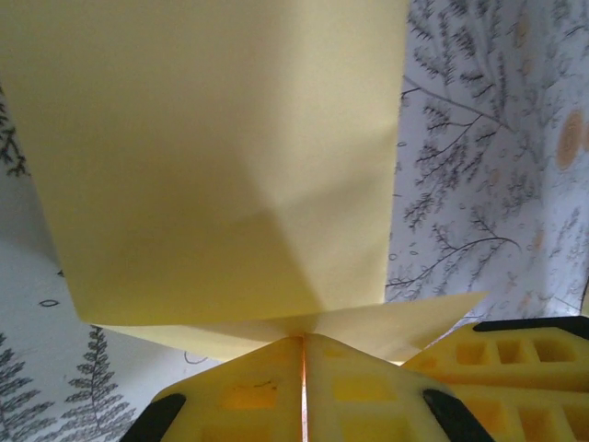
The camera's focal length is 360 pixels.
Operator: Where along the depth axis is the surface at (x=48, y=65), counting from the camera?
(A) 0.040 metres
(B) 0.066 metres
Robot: (B) 0.066 metres
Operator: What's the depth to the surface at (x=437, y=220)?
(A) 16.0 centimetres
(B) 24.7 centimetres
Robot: (A) 16.0 centimetres
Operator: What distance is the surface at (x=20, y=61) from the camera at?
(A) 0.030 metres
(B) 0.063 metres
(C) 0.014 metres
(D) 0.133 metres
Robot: (B) 0.063 metres
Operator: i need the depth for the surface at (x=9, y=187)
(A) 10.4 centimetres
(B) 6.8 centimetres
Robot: (B) 6.8 centimetres
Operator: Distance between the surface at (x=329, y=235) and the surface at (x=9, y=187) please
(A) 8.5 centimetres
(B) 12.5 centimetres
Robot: (A) 8.5 centimetres
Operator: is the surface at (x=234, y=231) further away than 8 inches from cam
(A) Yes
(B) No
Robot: (B) No
